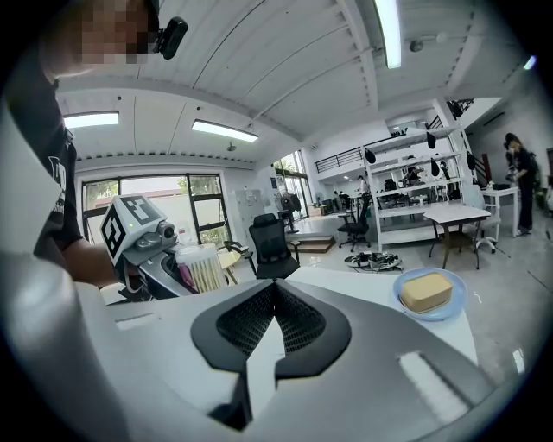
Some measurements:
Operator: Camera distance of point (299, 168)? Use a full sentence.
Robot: Seen from the camera, point (299, 168) lies at a depth of 5.44 metres.
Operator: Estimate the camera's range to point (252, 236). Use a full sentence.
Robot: As far as I can tell, point (252, 236) is 1.83 metres from the camera.
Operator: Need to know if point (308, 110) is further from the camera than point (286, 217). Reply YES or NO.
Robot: NO.
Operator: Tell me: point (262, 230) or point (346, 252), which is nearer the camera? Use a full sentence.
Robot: Between point (346, 252) and point (262, 230), the nearer to the camera turns out to be point (262, 230).
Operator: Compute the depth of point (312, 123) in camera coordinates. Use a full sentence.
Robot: The camera is separated from point (312, 123) by 2.58 metres.
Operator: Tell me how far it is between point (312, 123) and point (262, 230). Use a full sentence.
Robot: In the real scene, point (312, 123) and point (262, 230) are separated by 2.68 metres, point to point.
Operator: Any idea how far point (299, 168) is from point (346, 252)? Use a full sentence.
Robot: distance from point (299, 168) to point (346, 252) is roughly 4.19 metres
